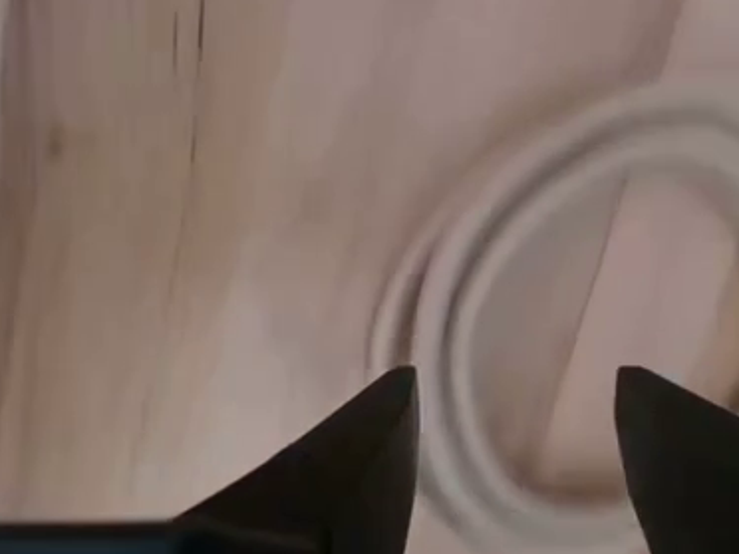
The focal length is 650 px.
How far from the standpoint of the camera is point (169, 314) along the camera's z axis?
0.480 ft

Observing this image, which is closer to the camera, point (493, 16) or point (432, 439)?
point (493, 16)

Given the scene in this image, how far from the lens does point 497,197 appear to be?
15.2 centimetres

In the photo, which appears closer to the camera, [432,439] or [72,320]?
[72,320]

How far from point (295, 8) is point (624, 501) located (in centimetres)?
17.0

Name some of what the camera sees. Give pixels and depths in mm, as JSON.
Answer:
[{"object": "coil", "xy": [620, 302], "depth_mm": 174}]

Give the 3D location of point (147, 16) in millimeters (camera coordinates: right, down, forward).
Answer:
(-41, -49, 128)

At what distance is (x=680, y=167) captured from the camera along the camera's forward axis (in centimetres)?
16.5

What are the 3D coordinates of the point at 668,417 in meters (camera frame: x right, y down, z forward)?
(0.039, 0.019, 0.079)

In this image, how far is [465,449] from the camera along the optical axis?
0.175m

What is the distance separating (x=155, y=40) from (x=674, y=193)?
0.431ft

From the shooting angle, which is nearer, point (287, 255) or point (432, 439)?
point (287, 255)

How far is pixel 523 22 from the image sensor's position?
0.144m

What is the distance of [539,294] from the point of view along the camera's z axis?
0.167 meters

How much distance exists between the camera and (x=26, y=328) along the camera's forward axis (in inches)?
5.54

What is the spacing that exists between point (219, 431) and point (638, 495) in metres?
0.100

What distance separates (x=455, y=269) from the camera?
0.156 m

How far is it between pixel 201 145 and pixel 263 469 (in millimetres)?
83
